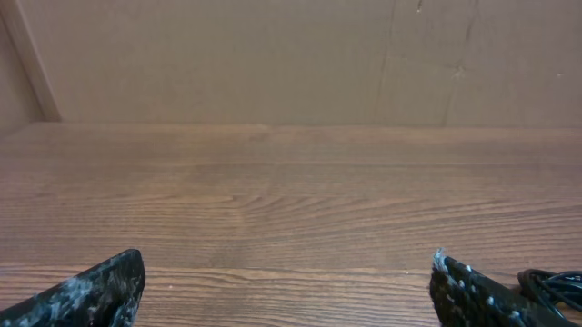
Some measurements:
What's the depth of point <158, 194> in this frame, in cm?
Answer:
40.6 centimetres
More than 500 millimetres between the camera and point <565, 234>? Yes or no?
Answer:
no
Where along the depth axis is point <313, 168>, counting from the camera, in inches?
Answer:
18.4 inches
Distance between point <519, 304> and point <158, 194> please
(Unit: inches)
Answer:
16.3 inches
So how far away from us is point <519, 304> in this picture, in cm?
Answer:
6.2 centimetres
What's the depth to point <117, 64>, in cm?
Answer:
57.3 centimetres
